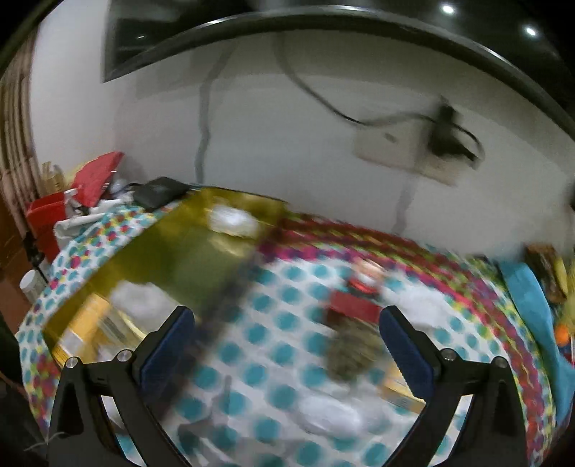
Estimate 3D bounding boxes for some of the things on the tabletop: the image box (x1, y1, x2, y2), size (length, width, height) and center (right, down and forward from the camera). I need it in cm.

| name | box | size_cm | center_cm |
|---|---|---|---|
| brown fuzzy object | [326, 318, 383, 382] | [4.2, 4.0, 5.1] | [5.2, 10.5, 16.1] |
| red and white figurine | [348, 258, 385, 299] | [3.7, 3.3, 4.6] | [8.6, 5.8, 23.2] |

